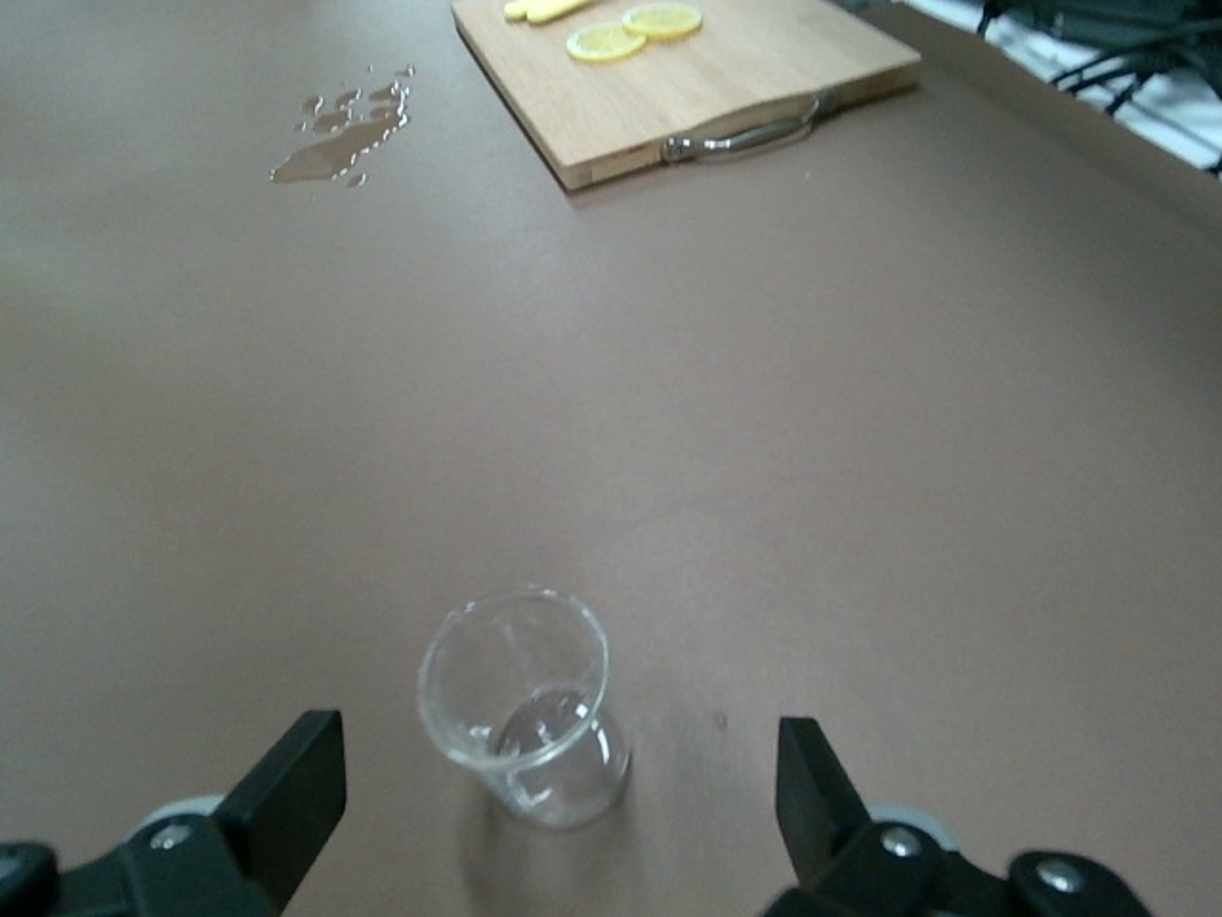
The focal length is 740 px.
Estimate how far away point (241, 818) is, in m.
0.112
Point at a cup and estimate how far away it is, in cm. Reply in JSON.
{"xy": [510, 698], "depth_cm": 23.7}
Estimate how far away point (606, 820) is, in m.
0.210
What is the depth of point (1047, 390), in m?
0.290
